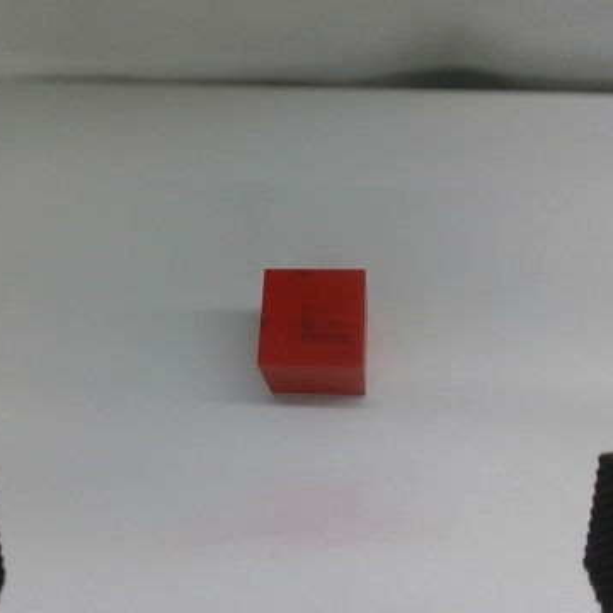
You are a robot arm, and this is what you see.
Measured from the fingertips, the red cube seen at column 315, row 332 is 24.8 cm away.
